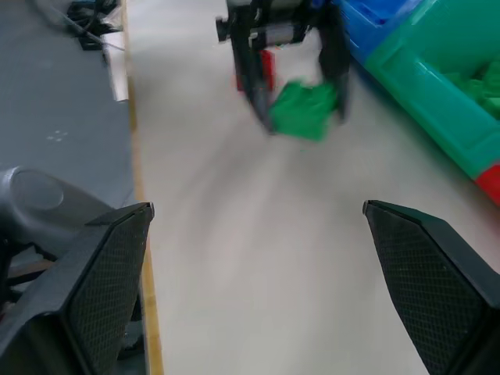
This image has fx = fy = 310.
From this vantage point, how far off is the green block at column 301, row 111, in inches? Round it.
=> Approx. 8 inches.
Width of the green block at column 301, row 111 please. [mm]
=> Approx. 36 millimetres.
